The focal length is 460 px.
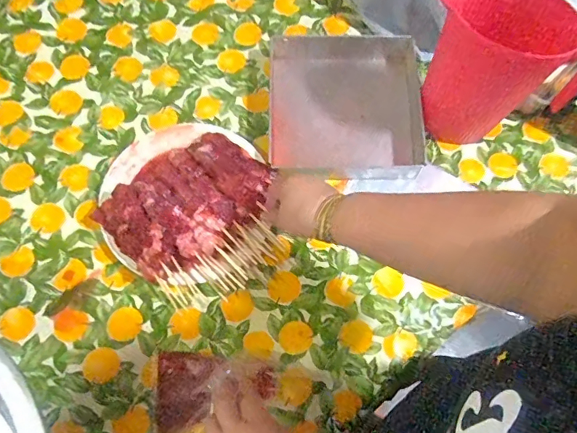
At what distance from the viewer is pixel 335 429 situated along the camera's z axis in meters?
0.581

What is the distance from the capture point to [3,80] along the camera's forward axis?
2.481ft

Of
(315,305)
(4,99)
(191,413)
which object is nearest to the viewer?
(191,413)

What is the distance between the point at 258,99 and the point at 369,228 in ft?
1.215

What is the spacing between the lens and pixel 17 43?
78.0 cm

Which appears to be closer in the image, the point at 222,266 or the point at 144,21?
the point at 222,266

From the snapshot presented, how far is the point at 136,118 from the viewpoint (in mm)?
742

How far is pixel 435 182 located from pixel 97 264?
521 mm

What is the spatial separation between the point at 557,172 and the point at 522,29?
0.809 ft

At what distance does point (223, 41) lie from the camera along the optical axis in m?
0.801

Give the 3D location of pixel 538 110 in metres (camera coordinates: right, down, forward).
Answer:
(0.408, -0.170, 0.751)

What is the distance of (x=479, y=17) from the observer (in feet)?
2.036

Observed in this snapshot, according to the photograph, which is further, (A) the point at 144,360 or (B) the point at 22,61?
(B) the point at 22,61

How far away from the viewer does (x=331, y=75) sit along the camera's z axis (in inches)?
30.88

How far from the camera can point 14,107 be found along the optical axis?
2.433 ft

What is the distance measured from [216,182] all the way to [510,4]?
442 millimetres

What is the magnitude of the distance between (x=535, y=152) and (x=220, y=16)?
1.889 feet

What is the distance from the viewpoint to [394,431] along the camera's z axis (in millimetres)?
490

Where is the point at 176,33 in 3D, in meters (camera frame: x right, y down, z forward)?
(-0.189, -0.307, 0.805)

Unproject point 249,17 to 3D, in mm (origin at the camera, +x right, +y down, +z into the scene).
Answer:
(-67, -340, 817)

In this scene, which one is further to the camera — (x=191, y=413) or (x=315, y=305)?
(x=315, y=305)

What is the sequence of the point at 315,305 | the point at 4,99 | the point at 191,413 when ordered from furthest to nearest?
1. the point at 4,99
2. the point at 315,305
3. the point at 191,413

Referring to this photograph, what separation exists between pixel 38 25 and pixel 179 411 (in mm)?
671
